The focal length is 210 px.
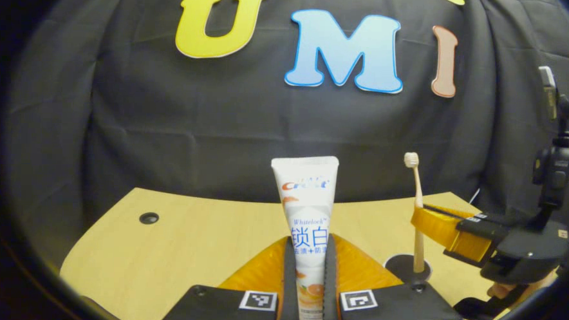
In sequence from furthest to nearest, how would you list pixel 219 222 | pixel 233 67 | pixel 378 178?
1. pixel 378 178
2. pixel 233 67
3. pixel 219 222

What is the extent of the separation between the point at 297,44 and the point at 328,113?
0.974 feet

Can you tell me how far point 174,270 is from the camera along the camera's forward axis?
31.6 cm

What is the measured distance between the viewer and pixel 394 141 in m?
0.683

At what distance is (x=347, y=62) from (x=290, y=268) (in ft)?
2.346

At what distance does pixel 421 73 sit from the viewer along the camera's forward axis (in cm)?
60.7

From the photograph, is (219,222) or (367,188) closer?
(219,222)

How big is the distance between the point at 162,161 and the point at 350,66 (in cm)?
79.6

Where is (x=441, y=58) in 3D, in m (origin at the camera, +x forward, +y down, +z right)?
(0.575, -0.478, 0.649)

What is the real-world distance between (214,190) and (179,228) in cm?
28.1

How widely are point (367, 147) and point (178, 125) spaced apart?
0.684 m

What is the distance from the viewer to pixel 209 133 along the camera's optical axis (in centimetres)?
67.7

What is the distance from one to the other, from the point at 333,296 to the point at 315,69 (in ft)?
2.289

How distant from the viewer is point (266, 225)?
53.1 centimetres

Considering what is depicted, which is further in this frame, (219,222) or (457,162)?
(457,162)

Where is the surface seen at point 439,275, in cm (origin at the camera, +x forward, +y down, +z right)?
(26.8, 28.7, 30.2)

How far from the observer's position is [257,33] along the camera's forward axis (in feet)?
1.904

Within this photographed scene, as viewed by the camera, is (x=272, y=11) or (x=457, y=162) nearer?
(x=272, y=11)

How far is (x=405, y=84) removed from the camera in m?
0.623

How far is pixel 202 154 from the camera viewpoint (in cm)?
69.7

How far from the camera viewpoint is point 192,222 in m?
0.504

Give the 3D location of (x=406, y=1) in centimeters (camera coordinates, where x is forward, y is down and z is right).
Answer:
(51.3, -78.1, 50.8)

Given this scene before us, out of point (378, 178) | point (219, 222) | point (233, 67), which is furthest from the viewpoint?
point (378, 178)
